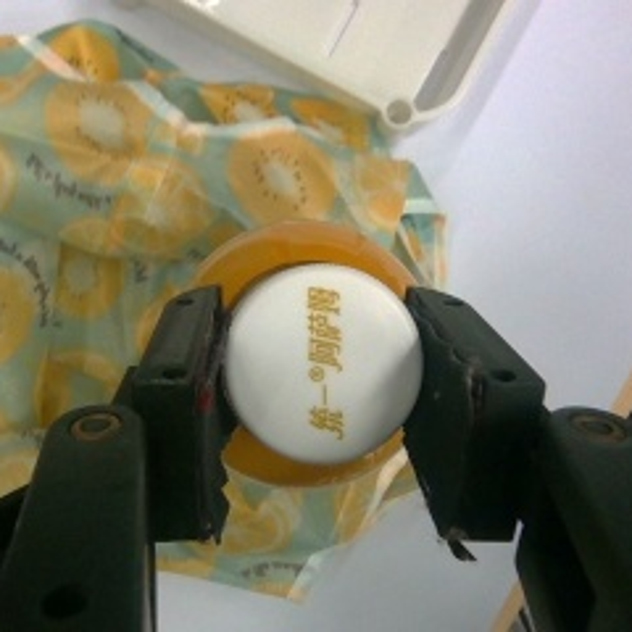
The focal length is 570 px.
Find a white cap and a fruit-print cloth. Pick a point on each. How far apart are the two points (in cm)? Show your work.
White cap: at (325, 359), depth ≈ 9.3 cm
Fruit-print cloth: at (30, 204), depth ≈ 23.0 cm
Difference in the image plane ≈ 11.6 cm
Depth difference = 23.0 − 9.3 = 13.7 cm
Distance = √(difference in the image plane² + depth difference²) = √(11.6² + 13.7²) = 18.0 cm
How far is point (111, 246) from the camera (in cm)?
24.7
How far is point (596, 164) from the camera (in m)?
0.315
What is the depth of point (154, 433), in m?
0.077
